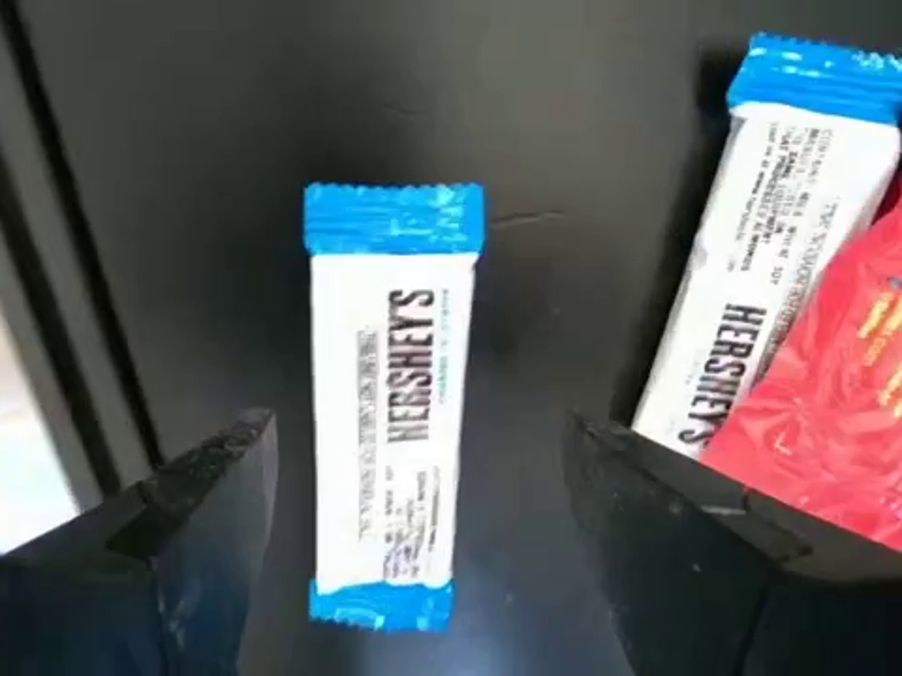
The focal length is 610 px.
If the arm slides the red wrapper to the right in the image, does that move it away from or toward the blue-and-white candy bar?
1) toward
2) away from
2
If the wrist turned the camera away from the red wrapper, would it be turning right or left?
1) right
2) left
2
